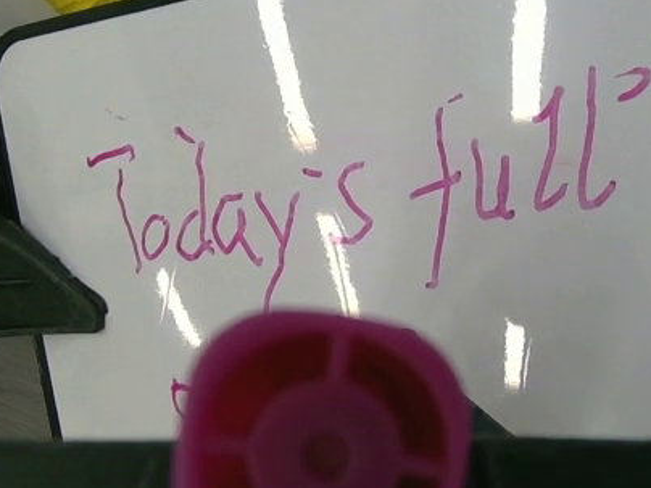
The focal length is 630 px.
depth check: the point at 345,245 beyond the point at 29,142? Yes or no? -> No.
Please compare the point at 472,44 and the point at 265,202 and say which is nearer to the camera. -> Looks like the point at 472,44.
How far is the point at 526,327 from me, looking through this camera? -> 199 mm or so.
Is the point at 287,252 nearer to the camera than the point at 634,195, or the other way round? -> That's the point at 634,195.
